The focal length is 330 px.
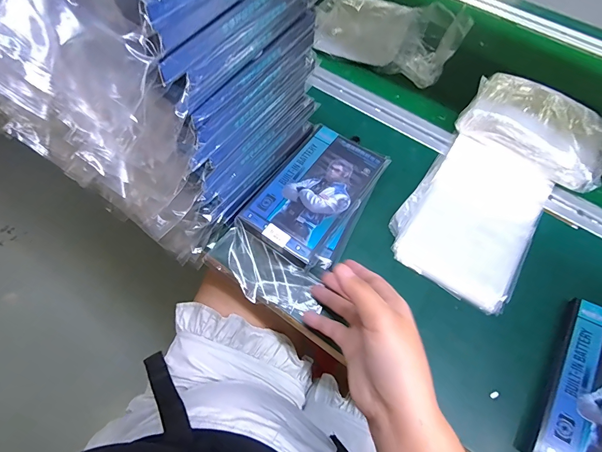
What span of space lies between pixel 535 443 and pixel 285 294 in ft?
0.856

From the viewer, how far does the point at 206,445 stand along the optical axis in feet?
1.029

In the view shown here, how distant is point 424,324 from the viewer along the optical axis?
34.7cm

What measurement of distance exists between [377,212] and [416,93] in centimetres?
22.8

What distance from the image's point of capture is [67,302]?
1.286 m

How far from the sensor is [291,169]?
39.2 centimetres

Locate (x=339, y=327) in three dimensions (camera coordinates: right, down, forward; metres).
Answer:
(0.036, 0.096, 0.314)

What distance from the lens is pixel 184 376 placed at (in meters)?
0.421

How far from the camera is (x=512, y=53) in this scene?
0.565 metres

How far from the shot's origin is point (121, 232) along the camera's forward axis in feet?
4.694

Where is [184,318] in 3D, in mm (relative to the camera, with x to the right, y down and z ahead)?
(-163, 128, 463)

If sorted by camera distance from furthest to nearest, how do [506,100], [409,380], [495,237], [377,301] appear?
[506,100]
[495,237]
[377,301]
[409,380]

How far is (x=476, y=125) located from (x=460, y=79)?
0.461 ft

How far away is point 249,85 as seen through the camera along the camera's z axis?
0.289m

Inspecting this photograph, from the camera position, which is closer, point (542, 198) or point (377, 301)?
point (377, 301)

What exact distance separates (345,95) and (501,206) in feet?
0.880

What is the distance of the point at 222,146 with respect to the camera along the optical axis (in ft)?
0.984

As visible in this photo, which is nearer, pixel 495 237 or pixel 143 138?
pixel 143 138

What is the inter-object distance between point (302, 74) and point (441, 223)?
0.231 meters

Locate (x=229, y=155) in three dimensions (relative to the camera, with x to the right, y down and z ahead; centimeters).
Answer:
(-6.8, -6.7, 31.5)

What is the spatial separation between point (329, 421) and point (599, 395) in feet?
0.947

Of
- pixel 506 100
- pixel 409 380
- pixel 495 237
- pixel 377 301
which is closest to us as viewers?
pixel 409 380
